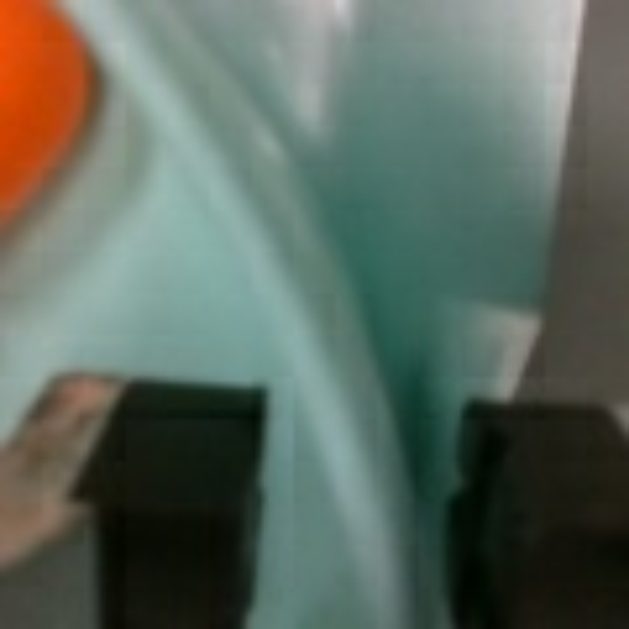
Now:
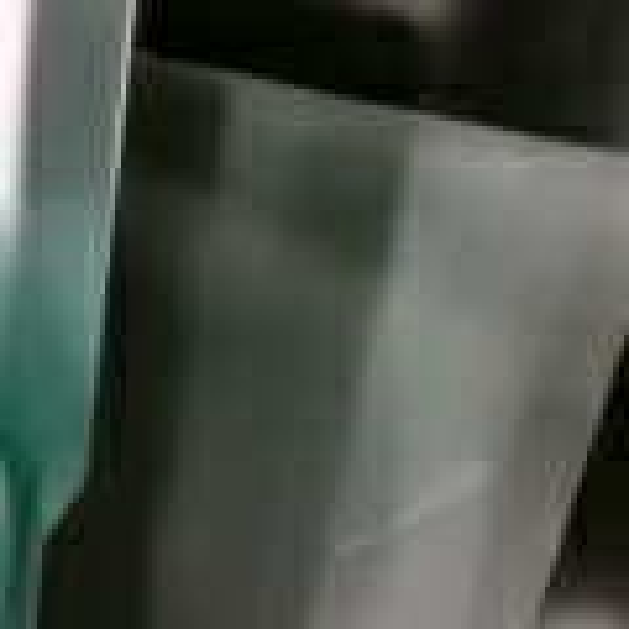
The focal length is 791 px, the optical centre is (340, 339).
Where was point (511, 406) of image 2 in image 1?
out of view
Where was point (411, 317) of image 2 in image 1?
out of view
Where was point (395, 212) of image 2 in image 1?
out of view
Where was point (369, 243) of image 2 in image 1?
out of view
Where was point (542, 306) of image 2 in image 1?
out of view
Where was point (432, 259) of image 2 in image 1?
out of view
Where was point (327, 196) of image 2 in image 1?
out of view
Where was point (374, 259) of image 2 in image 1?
out of view
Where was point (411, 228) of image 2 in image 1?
out of view
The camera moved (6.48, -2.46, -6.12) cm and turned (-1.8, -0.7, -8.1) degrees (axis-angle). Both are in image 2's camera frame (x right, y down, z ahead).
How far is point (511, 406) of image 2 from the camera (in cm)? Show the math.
In image 1: out of view, so can't triangulate
Estimated depth ≈ 18.5 cm
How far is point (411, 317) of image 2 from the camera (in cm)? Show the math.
In image 1: out of view, so can't triangulate
Estimated depth ≈ 19.2 cm
